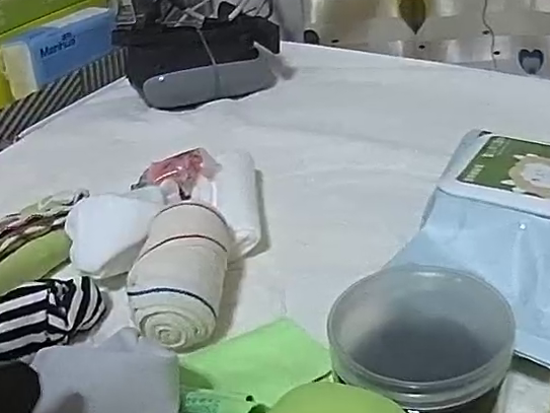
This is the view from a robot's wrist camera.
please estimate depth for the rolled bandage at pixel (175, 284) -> 0.290 m.
